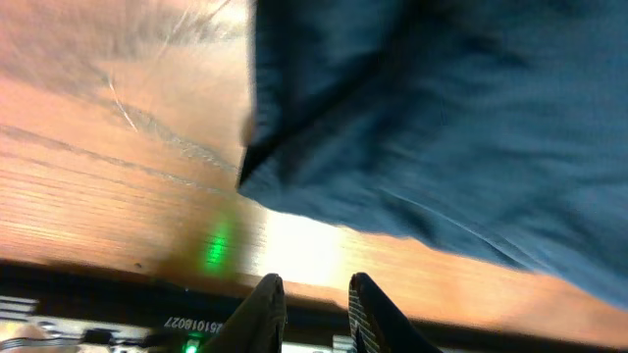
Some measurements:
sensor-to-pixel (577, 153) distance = 11.7 centimeters
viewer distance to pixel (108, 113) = 11.1 centimeters
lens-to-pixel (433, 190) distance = 13.2 centimeters
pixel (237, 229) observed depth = 16.6 centimeters
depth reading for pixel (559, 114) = 10.5 centimeters
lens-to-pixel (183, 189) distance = 14.2 centimeters
